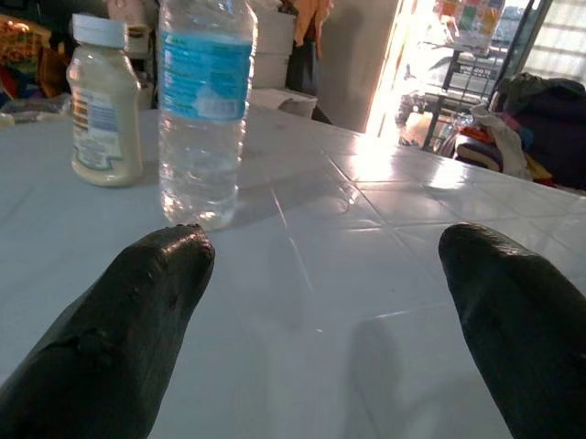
Roughly how much farther back than the spot at pixel 179,170 is the spot at pixel 247,212 (m)? Leave out the unit.
Answer: 0.066
Measure the straight-line distance from the spot at pixel 186,76 to the spot at pixel 48,280. I need it in m. Leave out the unit.
Answer: 0.147
At what distance from the camera does the spot at pixel 91,193 appear (m)? Leave out the unit.
Answer: 0.313
Report the point-to-point distance between the spot at pixel 247,212 and the spot at pixel 179,170. I need it in m. Leave out the unit.
Answer: 0.083
Compute the depth of the spot at pixel 186,76 in camera coordinates. I need it in m. Leave out the unit.
Answer: 0.234
